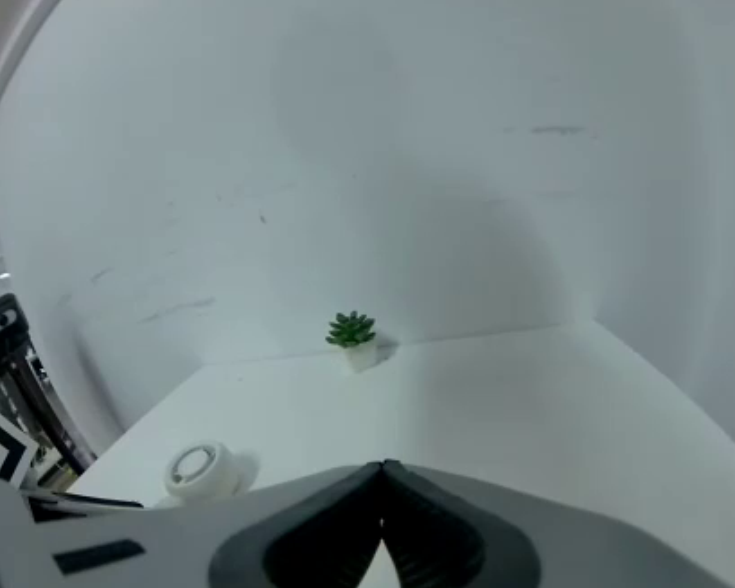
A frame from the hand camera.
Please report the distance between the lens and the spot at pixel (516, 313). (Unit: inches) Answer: 15.4 in
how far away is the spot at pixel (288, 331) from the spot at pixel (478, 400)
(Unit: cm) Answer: 34.3 cm
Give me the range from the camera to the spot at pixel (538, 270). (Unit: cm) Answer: 36.8 cm
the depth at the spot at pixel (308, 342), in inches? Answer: 18.8 in
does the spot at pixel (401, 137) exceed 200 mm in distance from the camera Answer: yes
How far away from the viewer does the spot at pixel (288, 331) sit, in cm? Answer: 48.1 cm
